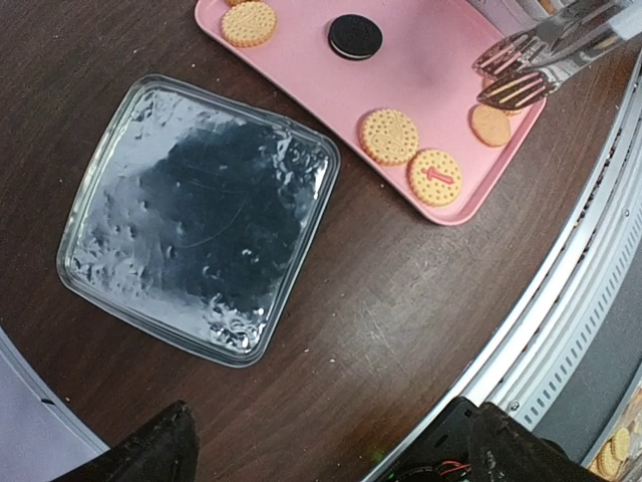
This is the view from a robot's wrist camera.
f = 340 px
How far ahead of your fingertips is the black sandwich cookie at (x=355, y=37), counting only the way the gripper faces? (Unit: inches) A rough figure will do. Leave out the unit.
9
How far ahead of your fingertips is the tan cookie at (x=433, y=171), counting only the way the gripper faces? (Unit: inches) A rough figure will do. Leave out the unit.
8
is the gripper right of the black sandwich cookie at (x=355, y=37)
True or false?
False
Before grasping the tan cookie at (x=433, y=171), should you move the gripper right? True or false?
True
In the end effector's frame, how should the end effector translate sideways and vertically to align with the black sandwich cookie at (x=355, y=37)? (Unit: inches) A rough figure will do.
right by 1, up by 6
